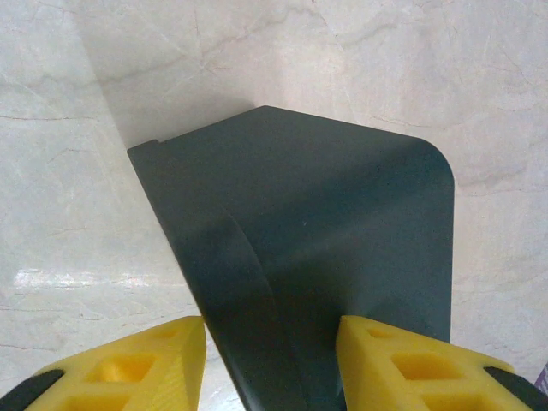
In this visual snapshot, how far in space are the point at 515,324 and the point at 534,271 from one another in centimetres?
8.0

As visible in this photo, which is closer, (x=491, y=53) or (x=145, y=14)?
(x=145, y=14)

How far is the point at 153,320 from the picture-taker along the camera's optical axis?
0.692ft

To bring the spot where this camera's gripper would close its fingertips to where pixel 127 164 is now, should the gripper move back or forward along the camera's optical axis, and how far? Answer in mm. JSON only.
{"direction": "forward", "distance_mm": 79}

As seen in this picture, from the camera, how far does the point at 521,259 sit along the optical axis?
37.8cm

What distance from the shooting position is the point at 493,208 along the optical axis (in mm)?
320

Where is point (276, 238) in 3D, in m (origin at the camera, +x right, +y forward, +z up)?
(0.002, 0.078, -0.007)

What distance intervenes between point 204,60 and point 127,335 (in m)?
0.167

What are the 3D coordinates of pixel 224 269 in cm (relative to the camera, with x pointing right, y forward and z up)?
(-1.0, 7.8, -1.4)

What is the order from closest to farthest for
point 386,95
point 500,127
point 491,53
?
point 386,95 < point 491,53 < point 500,127

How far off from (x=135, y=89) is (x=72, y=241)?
85 millimetres

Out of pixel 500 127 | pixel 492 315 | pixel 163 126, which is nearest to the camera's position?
pixel 163 126

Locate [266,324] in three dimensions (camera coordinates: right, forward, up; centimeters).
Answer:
(-0.1, 8.3, -2.9)

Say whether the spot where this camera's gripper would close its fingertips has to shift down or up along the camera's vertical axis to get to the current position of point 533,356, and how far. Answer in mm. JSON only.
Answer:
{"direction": "down", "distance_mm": 189}

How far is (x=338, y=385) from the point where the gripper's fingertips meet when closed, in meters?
0.028

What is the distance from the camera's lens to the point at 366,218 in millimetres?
80

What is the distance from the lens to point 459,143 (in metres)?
0.268

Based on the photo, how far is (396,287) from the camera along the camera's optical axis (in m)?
0.097

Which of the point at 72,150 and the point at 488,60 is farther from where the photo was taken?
the point at 488,60

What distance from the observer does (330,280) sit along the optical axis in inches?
3.35

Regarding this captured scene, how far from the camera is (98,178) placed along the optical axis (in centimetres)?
16.9

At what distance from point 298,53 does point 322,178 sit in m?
0.129

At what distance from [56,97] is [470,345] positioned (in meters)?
0.476

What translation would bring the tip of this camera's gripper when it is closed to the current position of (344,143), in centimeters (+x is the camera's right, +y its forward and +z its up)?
(2.3, 1.2, 5.5)

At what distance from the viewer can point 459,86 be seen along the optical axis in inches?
9.69

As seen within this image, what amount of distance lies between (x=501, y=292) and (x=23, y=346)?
45.5cm
